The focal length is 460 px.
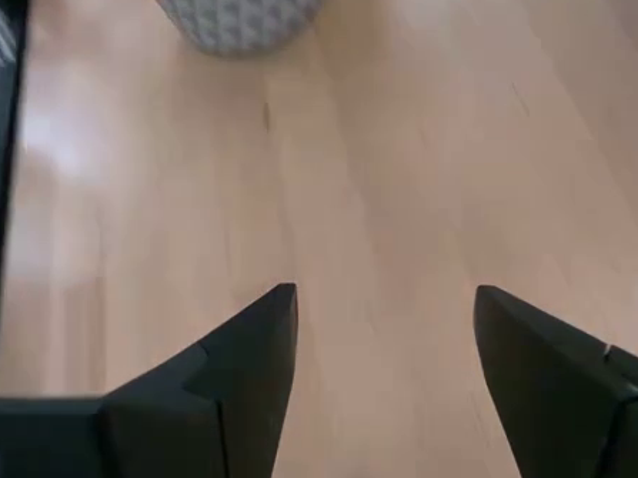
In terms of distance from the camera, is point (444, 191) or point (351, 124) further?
point (351, 124)

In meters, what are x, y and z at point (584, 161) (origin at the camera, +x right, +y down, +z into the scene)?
(0.157, -0.046, 0.263)

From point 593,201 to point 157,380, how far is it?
0.263 meters

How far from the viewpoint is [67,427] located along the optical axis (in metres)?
0.035

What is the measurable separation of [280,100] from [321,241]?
0.127m

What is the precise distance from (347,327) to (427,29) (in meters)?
0.229

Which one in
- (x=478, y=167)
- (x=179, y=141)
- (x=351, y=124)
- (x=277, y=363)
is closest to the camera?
(x=277, y=363)

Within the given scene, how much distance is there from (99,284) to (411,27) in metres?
0.298

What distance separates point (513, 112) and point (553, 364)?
256mm

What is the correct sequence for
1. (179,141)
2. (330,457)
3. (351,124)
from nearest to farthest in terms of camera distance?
(330,457) < (351,124) < (179,141)

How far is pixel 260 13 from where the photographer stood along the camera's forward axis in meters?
0.348

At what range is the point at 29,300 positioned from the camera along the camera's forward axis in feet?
1.166

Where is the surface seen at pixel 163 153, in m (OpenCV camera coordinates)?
(-0.122, -0.068, 0.372)

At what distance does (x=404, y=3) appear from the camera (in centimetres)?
35.7

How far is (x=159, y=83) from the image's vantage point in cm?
40.9

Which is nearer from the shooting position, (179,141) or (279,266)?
(279,266)

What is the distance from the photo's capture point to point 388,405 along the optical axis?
0.245 m

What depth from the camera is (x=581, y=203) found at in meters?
0.254

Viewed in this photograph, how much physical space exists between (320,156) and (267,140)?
0.046 m

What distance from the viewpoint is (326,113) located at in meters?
0.338

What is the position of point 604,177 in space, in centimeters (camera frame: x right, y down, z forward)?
(16.5, -3.6, 25.5)

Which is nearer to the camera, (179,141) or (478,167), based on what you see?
(478,167)

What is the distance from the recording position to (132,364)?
305 millimetres
